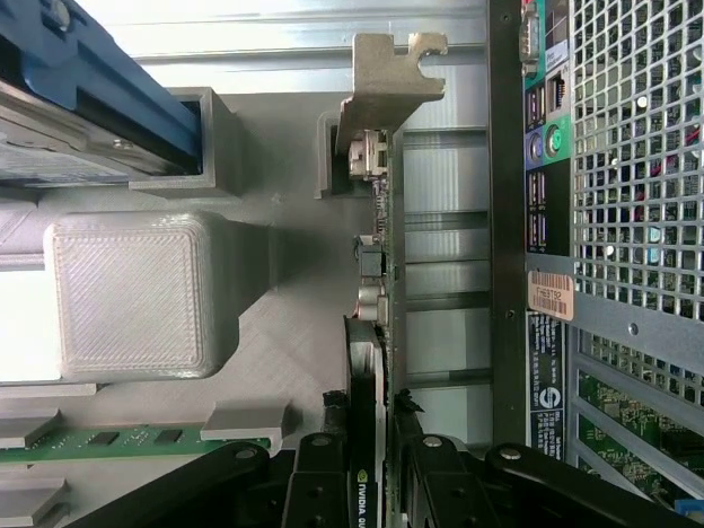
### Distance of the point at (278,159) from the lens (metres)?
Roughly 0.211 metres

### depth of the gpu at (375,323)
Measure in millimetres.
Roughly 151 millimetres

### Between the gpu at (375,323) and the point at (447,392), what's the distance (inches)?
Roughly 3.9 inches

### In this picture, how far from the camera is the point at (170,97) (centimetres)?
Roughly 14.6 centimetres

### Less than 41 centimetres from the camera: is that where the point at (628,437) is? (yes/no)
Yes

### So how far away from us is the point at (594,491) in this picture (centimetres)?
Roughly 8.5 centimetres

